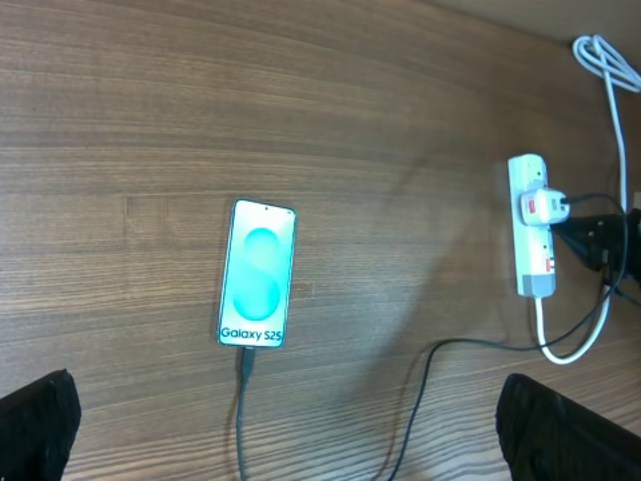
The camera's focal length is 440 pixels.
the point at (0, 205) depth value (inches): 13.3
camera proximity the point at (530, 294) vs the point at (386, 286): point at (386, 286)
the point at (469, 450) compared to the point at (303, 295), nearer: point at (303, 295)
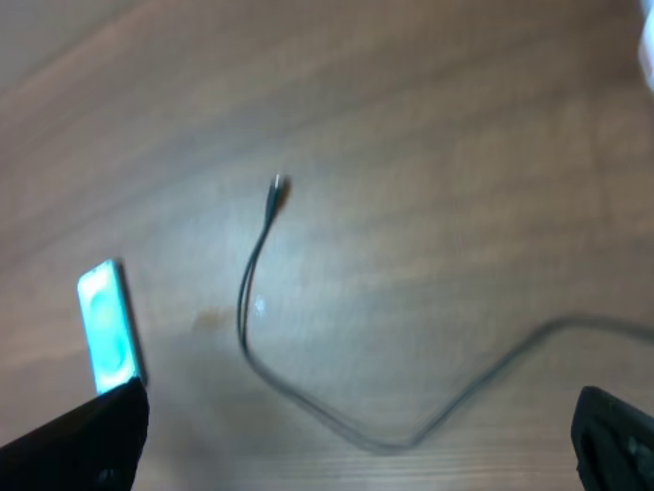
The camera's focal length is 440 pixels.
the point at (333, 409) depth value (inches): 14.4
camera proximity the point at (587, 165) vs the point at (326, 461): point at (587, 165)
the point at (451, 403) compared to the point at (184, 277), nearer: point at (451, 403)
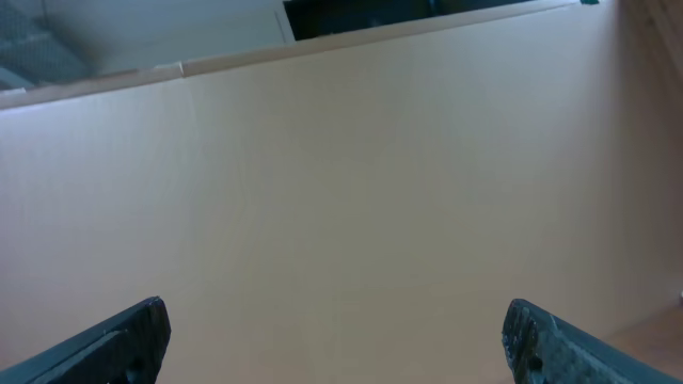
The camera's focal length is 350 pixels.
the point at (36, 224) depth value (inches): 23.3
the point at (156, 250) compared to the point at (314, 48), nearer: point at (156, 250)
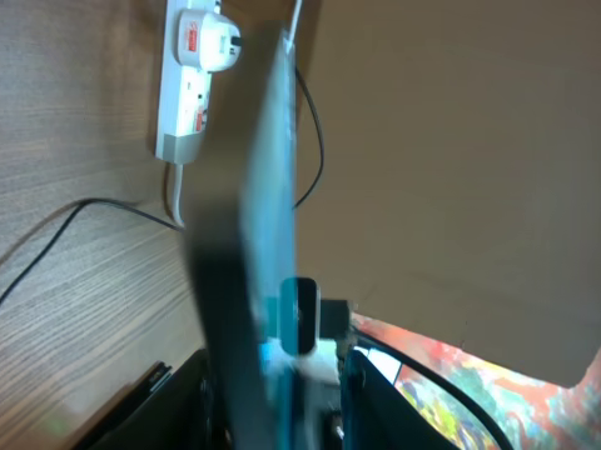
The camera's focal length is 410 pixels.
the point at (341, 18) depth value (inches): 27.9
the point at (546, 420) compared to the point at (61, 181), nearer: point at (61, 181)
